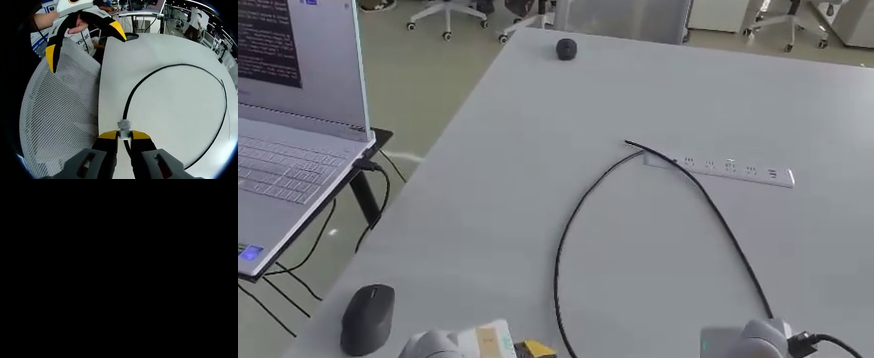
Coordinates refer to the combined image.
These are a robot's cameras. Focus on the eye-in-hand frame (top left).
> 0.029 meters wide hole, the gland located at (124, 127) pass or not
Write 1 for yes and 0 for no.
1
